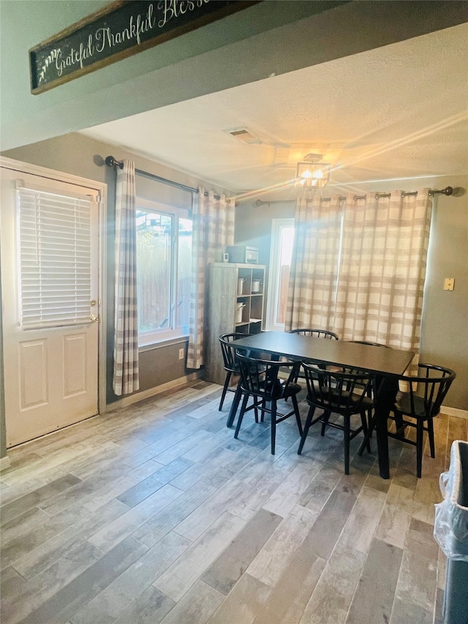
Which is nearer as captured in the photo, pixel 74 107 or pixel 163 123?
pixel 74 107

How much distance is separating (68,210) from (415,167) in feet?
10.3

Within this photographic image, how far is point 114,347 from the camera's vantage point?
3.31 meters

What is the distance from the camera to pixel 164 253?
3.95m

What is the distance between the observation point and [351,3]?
788 mm

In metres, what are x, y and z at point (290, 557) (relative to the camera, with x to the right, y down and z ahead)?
(0.29, 1.25, 1.79)

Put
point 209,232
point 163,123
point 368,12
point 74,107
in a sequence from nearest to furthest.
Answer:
point 368,12 → point 74,107 → point 163,123 → point 209,232

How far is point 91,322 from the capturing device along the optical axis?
10.2ft

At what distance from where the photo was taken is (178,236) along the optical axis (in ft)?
13.3

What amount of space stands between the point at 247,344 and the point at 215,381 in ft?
4.74

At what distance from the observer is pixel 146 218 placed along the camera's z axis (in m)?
3.67

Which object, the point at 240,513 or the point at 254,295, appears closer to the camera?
the point at 240,513

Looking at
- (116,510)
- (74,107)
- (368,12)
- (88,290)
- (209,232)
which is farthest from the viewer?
(209,232)

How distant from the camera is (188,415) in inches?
134

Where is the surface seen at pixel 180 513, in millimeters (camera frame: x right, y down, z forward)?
(-311, 1181, 2070)

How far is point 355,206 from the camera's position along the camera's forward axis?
4.00 metres

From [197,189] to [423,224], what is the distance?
97.5 inches

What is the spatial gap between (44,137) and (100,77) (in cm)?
75

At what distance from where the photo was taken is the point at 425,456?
2838mm

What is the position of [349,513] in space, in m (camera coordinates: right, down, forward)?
(0.70, 1.22, 2.13)

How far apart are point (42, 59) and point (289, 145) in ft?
6.41

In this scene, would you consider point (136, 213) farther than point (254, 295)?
No

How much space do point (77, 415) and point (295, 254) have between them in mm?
2973
